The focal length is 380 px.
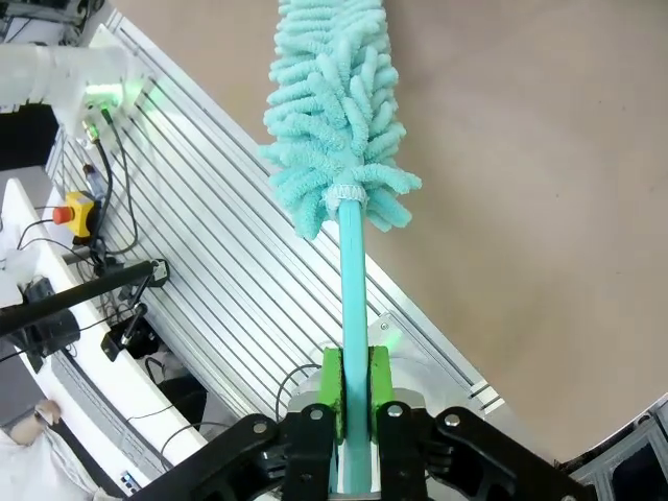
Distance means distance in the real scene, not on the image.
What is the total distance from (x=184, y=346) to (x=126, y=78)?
556mm

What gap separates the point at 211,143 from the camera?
0.595 meters

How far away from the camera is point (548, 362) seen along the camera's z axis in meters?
0.333

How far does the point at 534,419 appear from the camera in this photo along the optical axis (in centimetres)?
35.1

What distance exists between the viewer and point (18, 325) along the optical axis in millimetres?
344

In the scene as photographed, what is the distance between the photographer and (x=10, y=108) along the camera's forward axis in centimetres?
43.7

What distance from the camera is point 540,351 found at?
33.4cm

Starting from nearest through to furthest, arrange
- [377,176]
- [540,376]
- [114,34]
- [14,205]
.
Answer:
[377,176], [540,376], [114,34], [14,205]

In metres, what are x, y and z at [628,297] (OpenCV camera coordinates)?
(0.293, 0.035, 0.281)

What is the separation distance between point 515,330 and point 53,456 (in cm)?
148.0

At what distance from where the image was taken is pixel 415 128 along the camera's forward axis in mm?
335

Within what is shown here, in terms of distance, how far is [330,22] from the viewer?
175 millimetres

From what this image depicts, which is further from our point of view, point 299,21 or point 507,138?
point 507,138

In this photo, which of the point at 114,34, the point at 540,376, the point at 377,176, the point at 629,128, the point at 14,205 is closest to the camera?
the point at 377,176

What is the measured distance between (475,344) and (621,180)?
0.218 metres

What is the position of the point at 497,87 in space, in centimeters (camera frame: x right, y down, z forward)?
(15.4, -15.5, 29.0)

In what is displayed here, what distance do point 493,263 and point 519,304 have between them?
0.049 meters

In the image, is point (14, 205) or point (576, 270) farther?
point (14, 205)

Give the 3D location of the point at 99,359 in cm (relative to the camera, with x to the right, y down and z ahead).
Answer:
(-50.3, 22.1, 73.8)

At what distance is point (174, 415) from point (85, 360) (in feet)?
1.049

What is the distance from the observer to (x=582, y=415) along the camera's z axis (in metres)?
0.326

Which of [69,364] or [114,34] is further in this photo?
[69,364]

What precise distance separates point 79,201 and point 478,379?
0.821 metres
